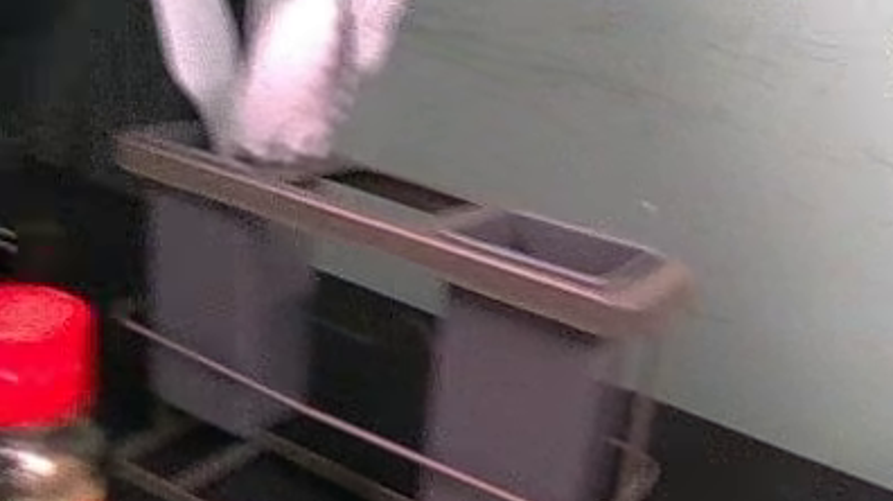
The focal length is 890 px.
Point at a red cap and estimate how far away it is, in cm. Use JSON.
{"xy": [14, 344], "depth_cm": 19.5}
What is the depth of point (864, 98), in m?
0.743
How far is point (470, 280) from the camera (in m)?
0.291
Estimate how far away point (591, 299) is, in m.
0.270
